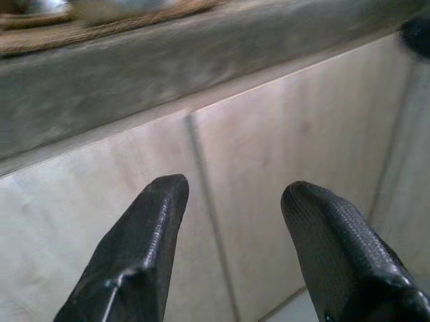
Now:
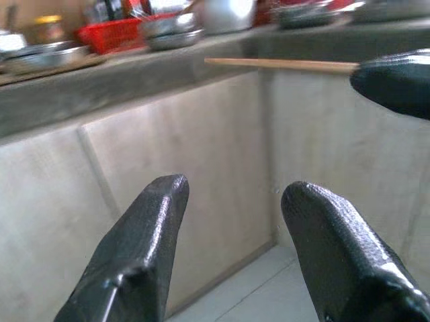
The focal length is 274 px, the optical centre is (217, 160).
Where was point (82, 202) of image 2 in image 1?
hidden
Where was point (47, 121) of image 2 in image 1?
[148, 105]
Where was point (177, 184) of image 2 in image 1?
on the gripper
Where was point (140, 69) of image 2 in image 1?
[284, 18]
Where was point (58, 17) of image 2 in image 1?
out of view
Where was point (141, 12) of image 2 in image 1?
out of view
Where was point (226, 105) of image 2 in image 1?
[371, 78]
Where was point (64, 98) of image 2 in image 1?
[175, 66]
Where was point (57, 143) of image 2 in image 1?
[158, 140]
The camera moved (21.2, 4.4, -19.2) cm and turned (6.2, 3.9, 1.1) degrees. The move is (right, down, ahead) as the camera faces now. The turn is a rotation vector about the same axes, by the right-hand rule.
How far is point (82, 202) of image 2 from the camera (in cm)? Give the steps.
Same point in image 1: hidden, so can't triangulate
Depth ≈ 58.8 cm
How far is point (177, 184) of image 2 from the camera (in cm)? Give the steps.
Same point in image 1: it moves with the camera, so can't triangulate
Depth ≈ 9.0 cm
